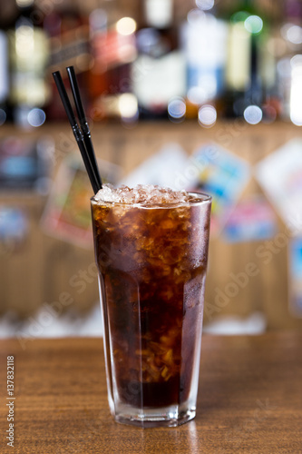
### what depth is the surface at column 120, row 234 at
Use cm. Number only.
63.4

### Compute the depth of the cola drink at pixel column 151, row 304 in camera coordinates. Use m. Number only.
0.639

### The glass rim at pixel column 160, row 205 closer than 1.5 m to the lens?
yes

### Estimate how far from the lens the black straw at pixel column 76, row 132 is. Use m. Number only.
0.648

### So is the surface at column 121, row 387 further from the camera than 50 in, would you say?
no

